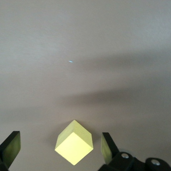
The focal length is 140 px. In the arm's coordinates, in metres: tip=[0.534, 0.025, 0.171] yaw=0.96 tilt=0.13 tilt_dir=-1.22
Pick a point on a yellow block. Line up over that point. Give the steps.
Yellow block: at (73, 146)
Spot straight below the gripper: (71, 98)
Offset right in the image ~ 0.008 m
Offset up in the image ~ -0.096 m
Image right, in the arm's axes = (cos(yaw), sin(yaw)) = (cos(0.96), sin(0.96)) = (0.574, 0.819)
Image up, in the arm's axes = (-sin(yaw), cos(yaw)) = (-0.819, 0.574)
Move = offset right * image right + offset up * image up = 0.008 * (0.574, 0.819) + (-0.096) * (-0.819, 0.574) = (0.083, -0.049) m
Target = tip + move = (0.534, 0.025) + (0.083, -0.049) = (0.617, -0.024) m
Length of the move = sqrt(0.083**2 + (-0.049)**2) = 0.096 m
Already lined up (within 0.02 m)? 0.096 >= 0.02, so no
